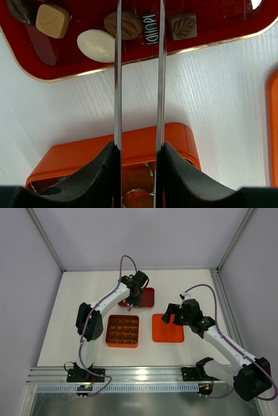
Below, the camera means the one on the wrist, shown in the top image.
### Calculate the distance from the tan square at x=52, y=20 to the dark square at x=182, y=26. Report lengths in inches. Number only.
4.5

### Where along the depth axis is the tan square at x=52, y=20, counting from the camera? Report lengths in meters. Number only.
0.201

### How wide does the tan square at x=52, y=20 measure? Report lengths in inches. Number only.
1.1

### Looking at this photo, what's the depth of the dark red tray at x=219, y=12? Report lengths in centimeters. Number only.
19.7

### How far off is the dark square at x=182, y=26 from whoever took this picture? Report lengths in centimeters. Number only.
19.2

